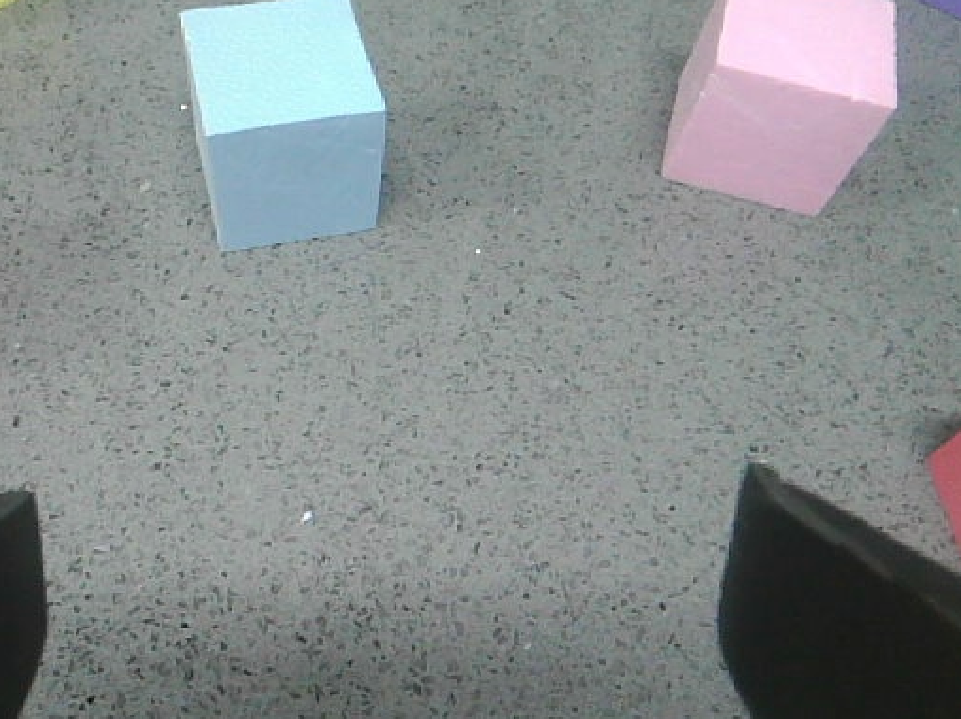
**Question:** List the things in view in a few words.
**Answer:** Light blue cube, pink cube, partly visible red, purple and yellow objects, dark gripper fingers, grey surface

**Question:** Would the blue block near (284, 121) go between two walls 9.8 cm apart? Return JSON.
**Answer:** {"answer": true}

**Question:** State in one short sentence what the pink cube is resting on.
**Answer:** The pink cube is on a grey surface.

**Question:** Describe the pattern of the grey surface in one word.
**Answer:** Speckled

